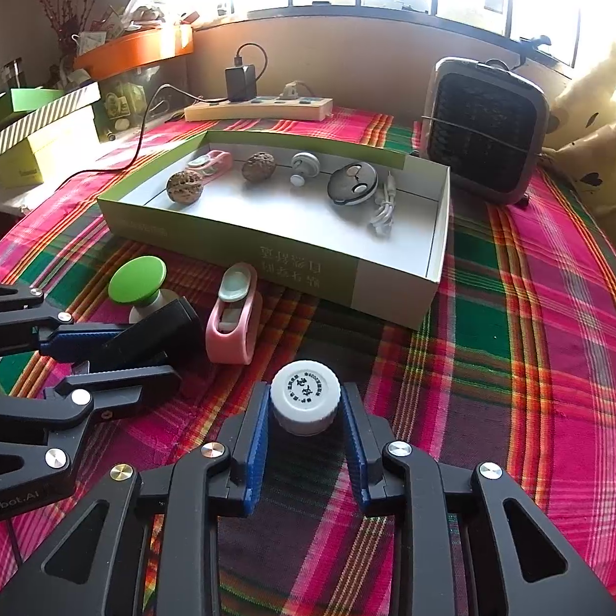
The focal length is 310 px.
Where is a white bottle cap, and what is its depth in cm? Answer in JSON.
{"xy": [305, 396], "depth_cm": 11.2}
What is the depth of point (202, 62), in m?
0.491
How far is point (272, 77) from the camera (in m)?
0.494
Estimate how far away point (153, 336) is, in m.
0.121
